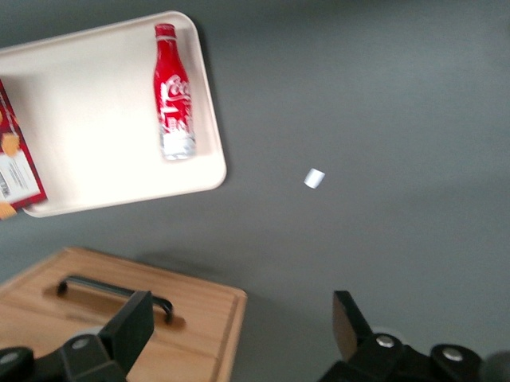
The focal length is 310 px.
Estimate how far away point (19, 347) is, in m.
0.098
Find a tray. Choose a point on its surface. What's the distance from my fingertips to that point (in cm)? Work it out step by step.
Where the fingertips would meet: pixel (239, 296), depth ≈ 15.5 cm
Tray: pixel (96, 128), depth ≈ 51.0 cm
Forward = object depth - fingertip depth = 51.0 - 15.5 = 35.5 cm
Right of the fingertips ≈ -26.1 cm
Down from the fingertips ≈ -15.9 cm
Distance = √(forward² + right² + down²) = √(35.5² + (-26.1)² + (-15.9)²) = 46.8 cm
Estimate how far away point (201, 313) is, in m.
0.472
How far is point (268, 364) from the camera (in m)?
0.597
